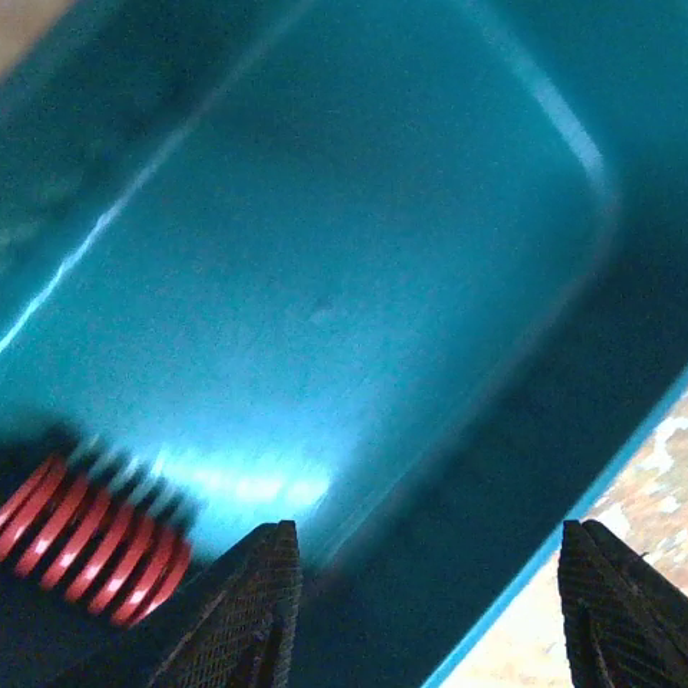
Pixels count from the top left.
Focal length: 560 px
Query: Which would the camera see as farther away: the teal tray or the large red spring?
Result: The teal tray
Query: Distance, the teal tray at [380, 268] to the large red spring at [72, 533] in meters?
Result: 0.121 m
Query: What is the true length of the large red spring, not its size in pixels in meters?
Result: 0.052 m
